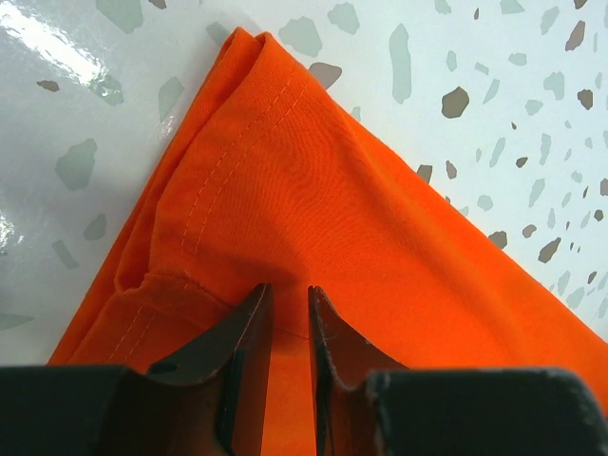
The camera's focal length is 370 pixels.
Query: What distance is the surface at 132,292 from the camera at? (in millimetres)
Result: Approximately 125 millimetres
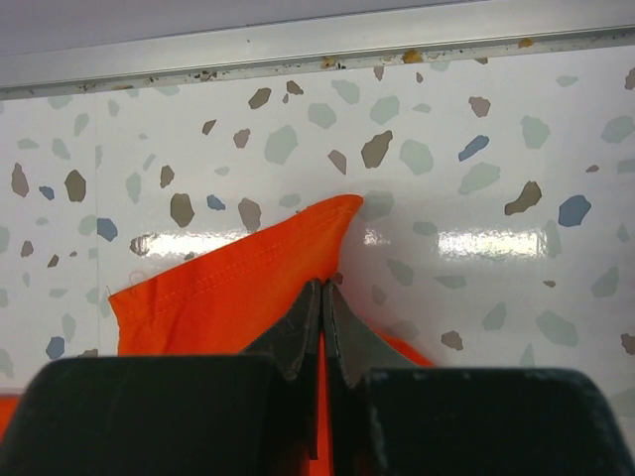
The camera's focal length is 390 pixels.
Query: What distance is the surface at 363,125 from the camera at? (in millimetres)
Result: Approximately 196 millimetres
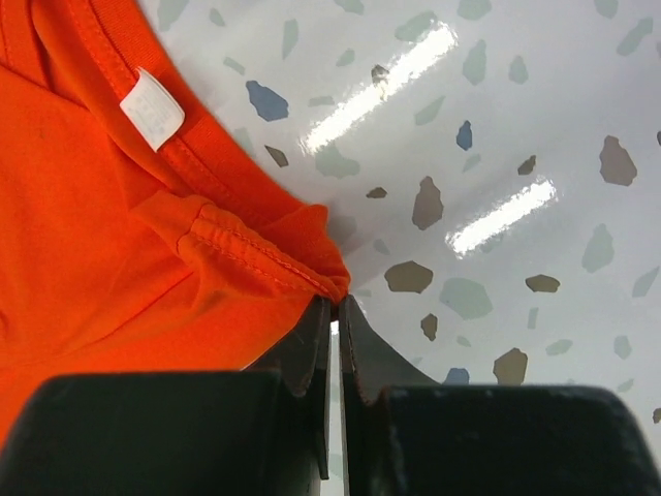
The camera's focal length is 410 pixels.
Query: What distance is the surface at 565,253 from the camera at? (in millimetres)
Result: Approximately 171 millimetres
